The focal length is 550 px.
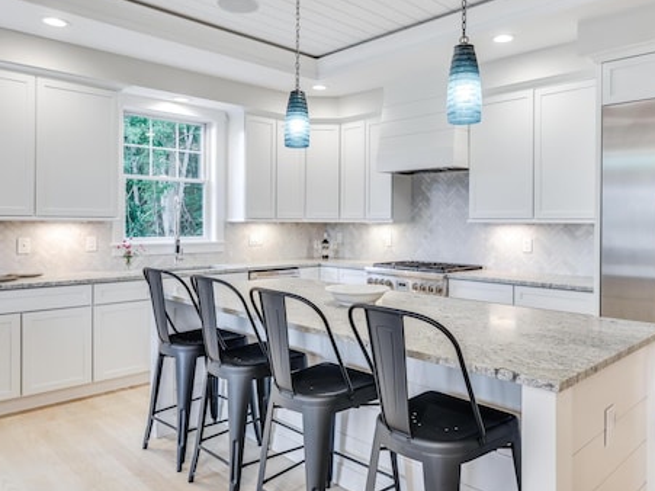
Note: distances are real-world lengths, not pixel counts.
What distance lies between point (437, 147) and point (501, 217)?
0.80 metres

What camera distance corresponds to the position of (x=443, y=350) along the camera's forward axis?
176 cm

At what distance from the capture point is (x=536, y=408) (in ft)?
4.91

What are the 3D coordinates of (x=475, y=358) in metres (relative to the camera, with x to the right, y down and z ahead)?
(0.46, 0.34, 1.67)

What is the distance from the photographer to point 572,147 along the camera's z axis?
150 inches

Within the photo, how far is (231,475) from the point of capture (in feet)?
8.23

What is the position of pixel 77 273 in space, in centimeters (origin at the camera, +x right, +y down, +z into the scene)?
(-192, 21, 443)

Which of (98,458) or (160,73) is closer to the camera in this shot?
(98,458)

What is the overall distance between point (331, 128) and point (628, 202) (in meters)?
3.18

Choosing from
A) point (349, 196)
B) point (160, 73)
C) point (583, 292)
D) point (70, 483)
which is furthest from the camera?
point (349, 196)

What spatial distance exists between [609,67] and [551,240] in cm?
150

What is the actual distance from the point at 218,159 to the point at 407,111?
1880 millimetres

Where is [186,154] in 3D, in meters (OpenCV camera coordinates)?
(-1.32, -0.86, 5.28)

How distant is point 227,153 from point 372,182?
1446mm

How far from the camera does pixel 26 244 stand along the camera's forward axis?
431 centimetres

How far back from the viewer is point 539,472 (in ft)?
4.96

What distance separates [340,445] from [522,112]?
2829 mm

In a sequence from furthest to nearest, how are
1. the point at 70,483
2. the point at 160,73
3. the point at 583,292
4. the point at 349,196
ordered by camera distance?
the point at 349,196, the point at 160,73, the point at 583,292, the point at 70,483

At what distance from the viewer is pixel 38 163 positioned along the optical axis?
4.05 meters

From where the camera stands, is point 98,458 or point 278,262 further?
point 278,262

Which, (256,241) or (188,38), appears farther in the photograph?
(256,241)

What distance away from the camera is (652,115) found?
120 inches

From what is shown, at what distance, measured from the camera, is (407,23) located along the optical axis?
3914mm
